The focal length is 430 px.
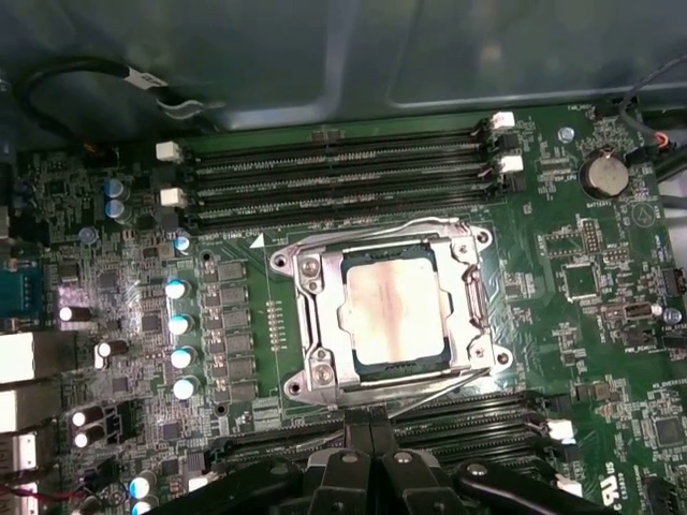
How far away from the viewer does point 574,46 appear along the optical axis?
0.547 feet

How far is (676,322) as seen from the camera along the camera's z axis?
20.1cm

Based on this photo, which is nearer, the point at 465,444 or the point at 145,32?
the point at 145,32

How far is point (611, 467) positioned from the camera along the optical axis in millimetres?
191

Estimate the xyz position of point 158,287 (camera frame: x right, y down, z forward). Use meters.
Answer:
(-0.080, 0.011, 0.185)

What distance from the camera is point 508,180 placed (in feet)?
0.615

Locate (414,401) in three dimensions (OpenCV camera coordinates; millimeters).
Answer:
(32, 61, 185)

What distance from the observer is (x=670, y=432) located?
7.68 inches

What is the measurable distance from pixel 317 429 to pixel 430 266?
8.5 centimetres

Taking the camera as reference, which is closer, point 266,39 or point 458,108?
point 266,39

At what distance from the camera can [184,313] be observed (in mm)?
184

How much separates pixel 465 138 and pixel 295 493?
0.166 metres

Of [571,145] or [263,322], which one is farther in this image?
[571,145]

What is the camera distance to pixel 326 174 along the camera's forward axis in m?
0.194

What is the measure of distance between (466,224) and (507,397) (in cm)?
7.9

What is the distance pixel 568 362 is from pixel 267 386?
0.137 meters

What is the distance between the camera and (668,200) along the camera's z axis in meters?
0.222

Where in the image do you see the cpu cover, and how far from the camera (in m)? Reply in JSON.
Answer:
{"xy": [323, 323], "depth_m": 0.183}
